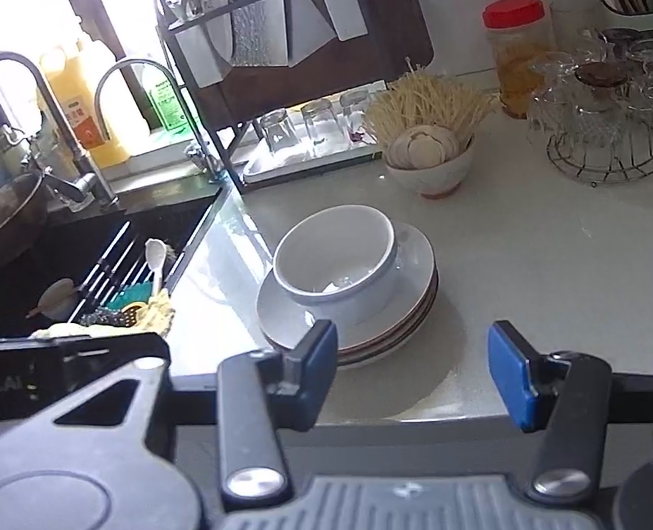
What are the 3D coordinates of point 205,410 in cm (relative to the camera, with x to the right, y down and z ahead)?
(-2.4, 2.8, 9.7)

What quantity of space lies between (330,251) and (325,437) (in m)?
0.19

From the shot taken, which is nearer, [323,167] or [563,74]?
[563,74]

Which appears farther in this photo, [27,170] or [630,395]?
[27,170]

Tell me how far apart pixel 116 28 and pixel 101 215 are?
405mm

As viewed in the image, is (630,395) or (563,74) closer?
(630,395)

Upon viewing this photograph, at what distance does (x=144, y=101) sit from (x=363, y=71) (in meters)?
0.61

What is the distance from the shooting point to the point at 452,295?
0.51 metres

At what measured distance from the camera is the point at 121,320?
802 mm

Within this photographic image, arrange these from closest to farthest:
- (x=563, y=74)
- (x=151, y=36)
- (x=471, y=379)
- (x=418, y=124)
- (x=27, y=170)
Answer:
1. (x=471, y=379)
2. (x=563, y=74)
3. (x=418, y=124)
4. (x=151, y=36)
5. (x=27, y=170)

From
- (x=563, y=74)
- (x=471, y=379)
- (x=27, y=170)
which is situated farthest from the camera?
(x=27, y=170)

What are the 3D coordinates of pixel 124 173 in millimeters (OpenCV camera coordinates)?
(-464, -194, 1110)

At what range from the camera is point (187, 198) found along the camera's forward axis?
3.012 feet

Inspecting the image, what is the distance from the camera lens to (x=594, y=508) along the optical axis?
0.05m

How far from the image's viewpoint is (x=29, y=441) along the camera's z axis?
0.213ft

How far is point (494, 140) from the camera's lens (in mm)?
699

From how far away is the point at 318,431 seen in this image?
451 millimetres

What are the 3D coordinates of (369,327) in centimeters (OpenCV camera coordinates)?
(3.8, 5.7, 46.7)

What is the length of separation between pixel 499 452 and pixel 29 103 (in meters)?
1.37

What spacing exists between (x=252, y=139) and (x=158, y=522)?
92.4 centimetres

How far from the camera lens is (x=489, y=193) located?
2.003 ft

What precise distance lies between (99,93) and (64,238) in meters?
0.45

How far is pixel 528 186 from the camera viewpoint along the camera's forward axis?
1.948 ft
